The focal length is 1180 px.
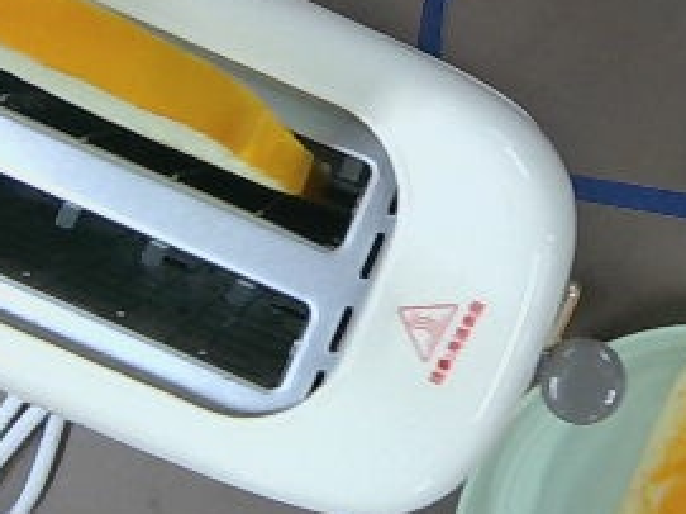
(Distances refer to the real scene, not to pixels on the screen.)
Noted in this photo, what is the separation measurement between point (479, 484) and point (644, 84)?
173 mm

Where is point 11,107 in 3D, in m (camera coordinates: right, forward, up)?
(-0.093, 0.345, 0.043)

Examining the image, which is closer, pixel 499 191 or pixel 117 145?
pixel 499 191

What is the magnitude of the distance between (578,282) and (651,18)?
11.1 centimetres

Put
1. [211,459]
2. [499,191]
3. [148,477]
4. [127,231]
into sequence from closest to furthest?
[499,191], [211,459], [127,231], [148,477]

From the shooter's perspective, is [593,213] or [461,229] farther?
[593,213]

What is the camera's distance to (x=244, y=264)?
0.328m

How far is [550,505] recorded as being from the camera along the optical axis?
1.624 ft

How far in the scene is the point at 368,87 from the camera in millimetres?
315

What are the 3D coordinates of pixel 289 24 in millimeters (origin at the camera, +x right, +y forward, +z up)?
(-15, 320, 63)

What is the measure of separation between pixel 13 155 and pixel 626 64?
0.243 meters

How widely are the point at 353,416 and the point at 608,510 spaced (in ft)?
0.681

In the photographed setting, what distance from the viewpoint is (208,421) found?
0.331 meters

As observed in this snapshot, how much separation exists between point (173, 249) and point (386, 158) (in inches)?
2.84

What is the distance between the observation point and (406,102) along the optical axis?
12.38 inches

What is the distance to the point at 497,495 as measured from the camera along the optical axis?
489mm

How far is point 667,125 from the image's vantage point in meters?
0.461

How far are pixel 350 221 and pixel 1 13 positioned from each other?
0.117 metres

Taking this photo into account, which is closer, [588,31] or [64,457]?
[588,31]

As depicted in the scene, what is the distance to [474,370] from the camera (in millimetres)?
319

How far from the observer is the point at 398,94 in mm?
315

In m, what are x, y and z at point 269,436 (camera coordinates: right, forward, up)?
(-0.019, 0.329, -0.048)

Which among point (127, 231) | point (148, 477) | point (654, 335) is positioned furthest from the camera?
point (148, 477)
